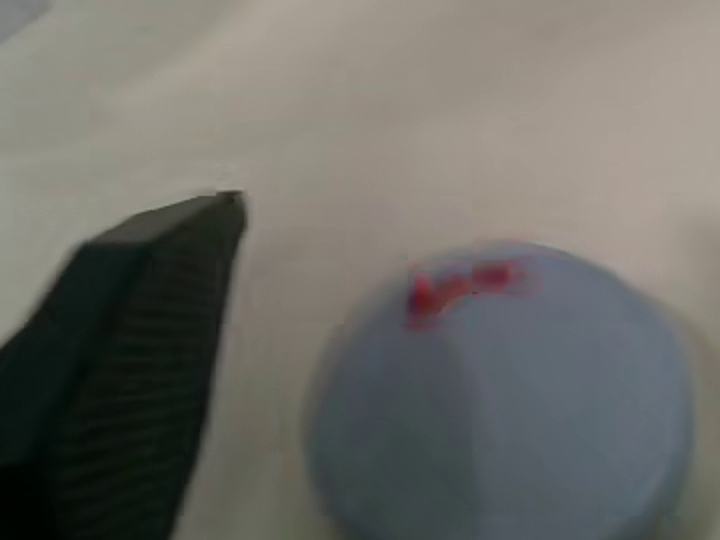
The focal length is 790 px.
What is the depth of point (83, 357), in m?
0.062
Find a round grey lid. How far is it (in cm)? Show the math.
Location: (503, 423)
Endpoints: (309, 405), (691, 458)
Span in pixels = sqrt((691 - 309)^2 + (458 - 405)^2) = 386 px
Physical span ≈ 4.7 cm
Depth = focal length * physical span / span in pixels = 790 * 4.7 / 386 = 9.6 cm
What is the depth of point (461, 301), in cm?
10.7
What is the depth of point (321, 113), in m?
0.180
